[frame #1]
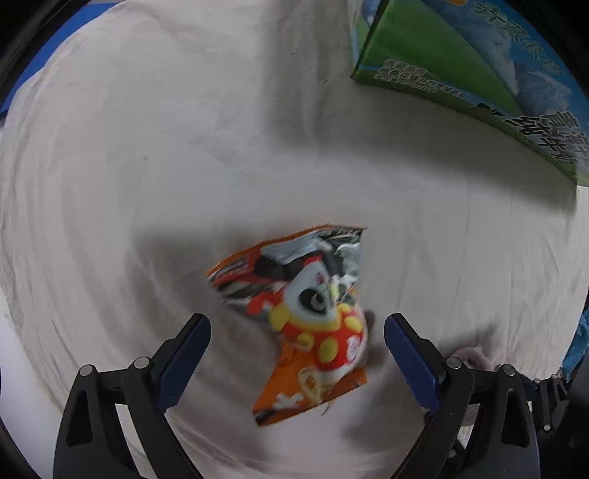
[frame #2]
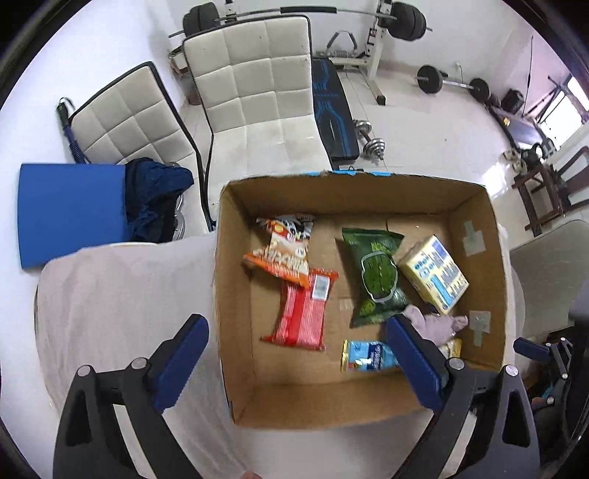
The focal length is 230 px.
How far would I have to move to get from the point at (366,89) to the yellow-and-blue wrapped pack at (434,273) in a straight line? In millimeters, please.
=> Around 1504 millimetres
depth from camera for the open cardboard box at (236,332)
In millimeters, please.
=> Around 230 millimetres
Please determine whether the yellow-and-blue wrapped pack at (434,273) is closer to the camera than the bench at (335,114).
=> Yes
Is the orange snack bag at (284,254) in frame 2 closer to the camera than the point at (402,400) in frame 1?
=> No
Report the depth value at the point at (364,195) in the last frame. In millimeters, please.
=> Around 262 millimetres
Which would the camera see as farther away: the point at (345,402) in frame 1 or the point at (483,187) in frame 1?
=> The point at (345,402) in frame 1
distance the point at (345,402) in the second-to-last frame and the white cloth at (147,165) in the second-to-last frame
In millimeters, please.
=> Around 195 millimetres
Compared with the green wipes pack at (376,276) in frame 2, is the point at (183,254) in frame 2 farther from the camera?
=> Yes
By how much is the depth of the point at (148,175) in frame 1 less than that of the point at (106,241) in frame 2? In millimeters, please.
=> 403 millimetres
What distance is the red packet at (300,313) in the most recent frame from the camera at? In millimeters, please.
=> Around 268 millimetres
